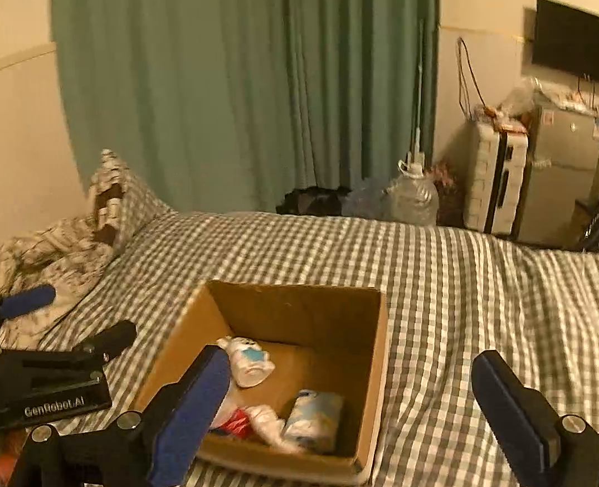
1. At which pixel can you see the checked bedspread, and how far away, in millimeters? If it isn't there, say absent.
(520, 307), 426 millimeters
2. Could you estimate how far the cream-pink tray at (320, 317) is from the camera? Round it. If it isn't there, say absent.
absent
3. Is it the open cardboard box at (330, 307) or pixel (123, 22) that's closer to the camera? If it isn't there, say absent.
the open cardboard box at (330, 307)
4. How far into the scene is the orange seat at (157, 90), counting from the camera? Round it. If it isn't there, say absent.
absent
